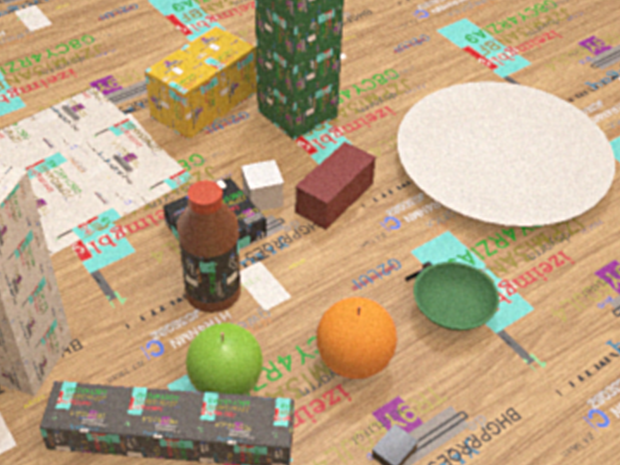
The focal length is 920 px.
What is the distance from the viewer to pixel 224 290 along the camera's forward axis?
0.868 meters

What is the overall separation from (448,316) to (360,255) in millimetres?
112

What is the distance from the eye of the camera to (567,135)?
1.059m

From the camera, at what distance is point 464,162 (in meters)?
1.033

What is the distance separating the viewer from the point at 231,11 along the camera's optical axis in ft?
4.064

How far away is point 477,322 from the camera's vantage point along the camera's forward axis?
87.3 centimetres

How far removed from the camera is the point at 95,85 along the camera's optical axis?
44.20 inches

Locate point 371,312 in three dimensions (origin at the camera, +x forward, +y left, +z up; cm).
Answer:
(80.9, -5.3, -6.9)

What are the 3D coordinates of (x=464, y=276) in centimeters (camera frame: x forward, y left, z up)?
(90.8, -15.0, -4.2)

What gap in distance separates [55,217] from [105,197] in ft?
0.188

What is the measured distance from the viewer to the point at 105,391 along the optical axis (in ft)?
2.570

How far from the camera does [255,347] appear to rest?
0.800 metres

